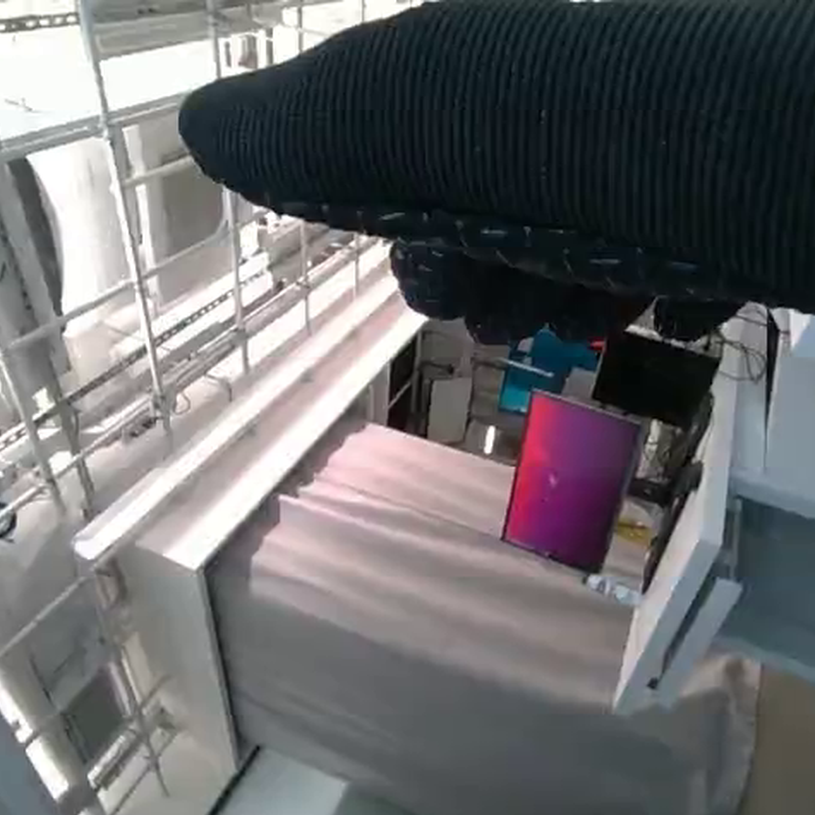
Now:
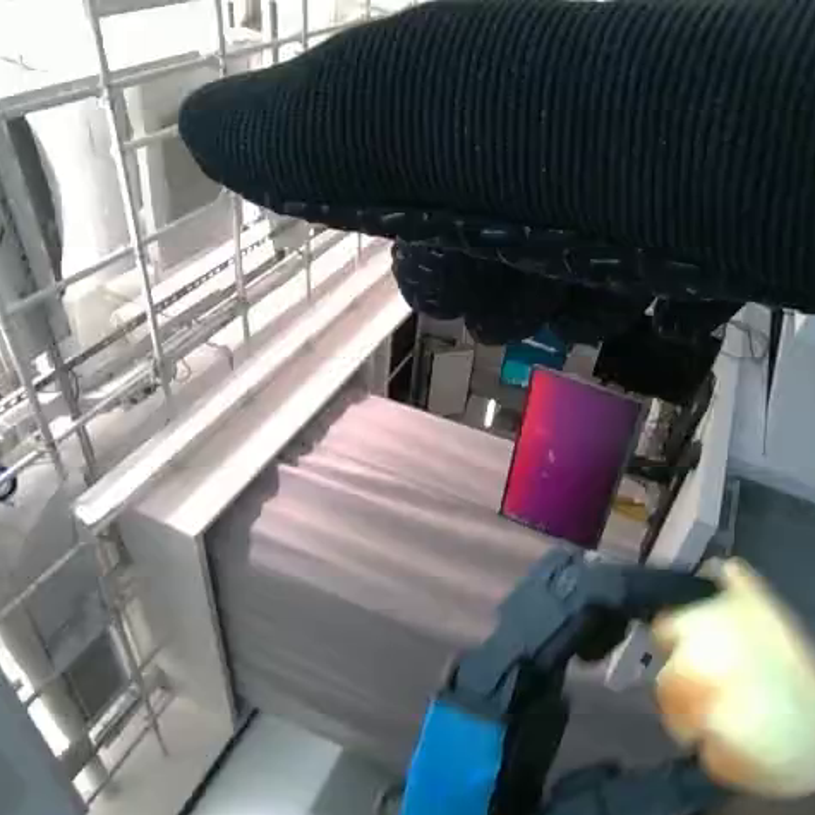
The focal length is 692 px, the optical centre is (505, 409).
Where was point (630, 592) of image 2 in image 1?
moved
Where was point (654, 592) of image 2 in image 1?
moved
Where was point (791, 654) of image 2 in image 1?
moved
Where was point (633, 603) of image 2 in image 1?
moved
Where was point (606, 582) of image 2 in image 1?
moved
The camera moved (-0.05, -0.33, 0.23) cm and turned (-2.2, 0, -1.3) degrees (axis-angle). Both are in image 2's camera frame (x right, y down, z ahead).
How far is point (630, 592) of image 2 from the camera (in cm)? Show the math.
In image 1: it moved, so can't triangulate
Depth by eye ≈ 22.2 cm
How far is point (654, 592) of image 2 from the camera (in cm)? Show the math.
In image 1: it moved, so can't triangulate
Depth by eye ≈ 22.1 cm
